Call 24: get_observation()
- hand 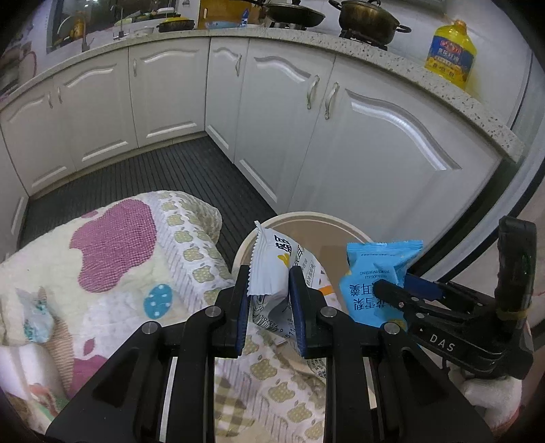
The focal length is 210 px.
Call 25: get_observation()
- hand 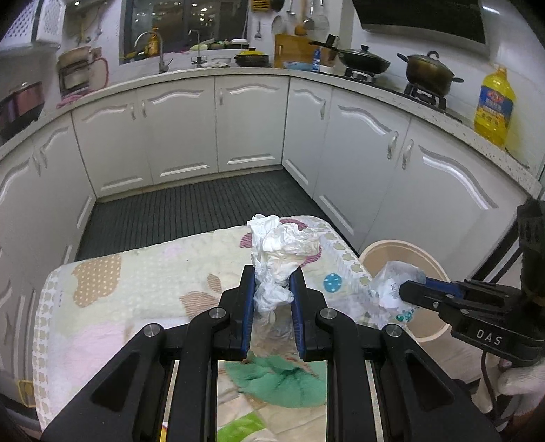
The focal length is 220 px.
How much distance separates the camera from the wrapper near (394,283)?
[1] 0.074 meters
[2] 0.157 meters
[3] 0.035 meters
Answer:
2
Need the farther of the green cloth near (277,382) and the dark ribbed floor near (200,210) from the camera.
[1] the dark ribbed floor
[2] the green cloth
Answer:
1
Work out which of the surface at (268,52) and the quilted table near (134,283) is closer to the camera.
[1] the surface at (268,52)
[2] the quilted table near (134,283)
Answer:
2
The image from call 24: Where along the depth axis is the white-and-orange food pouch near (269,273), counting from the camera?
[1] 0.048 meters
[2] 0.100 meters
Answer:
2
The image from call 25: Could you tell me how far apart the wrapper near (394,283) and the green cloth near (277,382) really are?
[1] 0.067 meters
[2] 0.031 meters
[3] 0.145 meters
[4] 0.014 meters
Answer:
3
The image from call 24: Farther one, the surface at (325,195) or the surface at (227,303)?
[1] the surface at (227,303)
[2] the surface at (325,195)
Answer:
2
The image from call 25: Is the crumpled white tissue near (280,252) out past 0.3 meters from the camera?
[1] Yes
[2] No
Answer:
2
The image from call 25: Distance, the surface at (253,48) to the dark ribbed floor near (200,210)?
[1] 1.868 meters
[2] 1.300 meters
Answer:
2
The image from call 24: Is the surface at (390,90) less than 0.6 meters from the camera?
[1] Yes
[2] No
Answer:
1
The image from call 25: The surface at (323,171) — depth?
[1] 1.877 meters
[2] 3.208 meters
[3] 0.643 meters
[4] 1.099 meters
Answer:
4
